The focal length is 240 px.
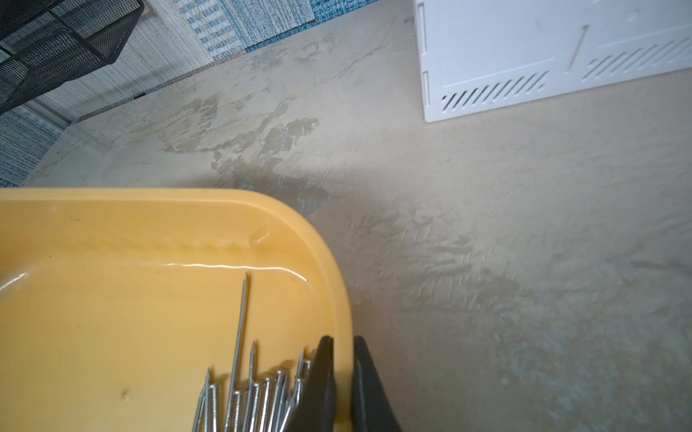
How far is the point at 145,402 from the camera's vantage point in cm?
13.5

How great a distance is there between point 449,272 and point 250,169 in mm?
193

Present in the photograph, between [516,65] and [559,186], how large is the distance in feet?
0.23

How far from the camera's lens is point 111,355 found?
0.480 feet

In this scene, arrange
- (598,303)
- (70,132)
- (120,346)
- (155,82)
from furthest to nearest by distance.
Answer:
1. (70,132)
2. (155,82)
3. (120,346)
4. (598,303)

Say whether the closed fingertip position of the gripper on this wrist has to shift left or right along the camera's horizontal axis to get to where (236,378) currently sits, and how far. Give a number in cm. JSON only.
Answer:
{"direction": "left", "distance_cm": 5.6}

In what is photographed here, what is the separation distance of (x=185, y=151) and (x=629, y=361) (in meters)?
0.39

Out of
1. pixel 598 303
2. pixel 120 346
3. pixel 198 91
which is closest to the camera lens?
pixel 598 303

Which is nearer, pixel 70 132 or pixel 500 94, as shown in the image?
pixel 500 94

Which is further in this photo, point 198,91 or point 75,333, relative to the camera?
point 198,91

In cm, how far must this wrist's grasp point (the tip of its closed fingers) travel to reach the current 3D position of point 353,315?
4.6

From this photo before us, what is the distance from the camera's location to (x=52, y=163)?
1.484 ft

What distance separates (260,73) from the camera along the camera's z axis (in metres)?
0.32

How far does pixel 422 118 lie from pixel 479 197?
76 millimetres

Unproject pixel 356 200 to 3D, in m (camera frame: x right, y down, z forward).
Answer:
(0.011, -0.008, 0.176)

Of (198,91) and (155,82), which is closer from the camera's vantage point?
(198,91)

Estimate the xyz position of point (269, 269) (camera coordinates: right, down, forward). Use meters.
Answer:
(-0.045, 0.033, 0.152)

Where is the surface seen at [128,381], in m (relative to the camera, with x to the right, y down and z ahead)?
(-0.122, 0.091, 0.140)

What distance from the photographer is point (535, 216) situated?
5.17 inches

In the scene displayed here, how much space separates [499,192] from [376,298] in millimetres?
93

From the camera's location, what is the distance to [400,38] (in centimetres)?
25.0

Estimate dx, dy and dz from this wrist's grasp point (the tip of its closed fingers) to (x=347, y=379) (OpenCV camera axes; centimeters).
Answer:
(0.1, -0.3, -2.1)

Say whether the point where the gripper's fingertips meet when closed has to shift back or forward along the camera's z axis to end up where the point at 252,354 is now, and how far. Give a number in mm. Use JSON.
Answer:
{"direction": "forward", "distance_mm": 37}

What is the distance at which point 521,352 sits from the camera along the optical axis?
4.26 inches

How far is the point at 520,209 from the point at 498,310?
54 millimetres

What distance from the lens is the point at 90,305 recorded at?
0.522 ft

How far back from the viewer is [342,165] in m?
0.20
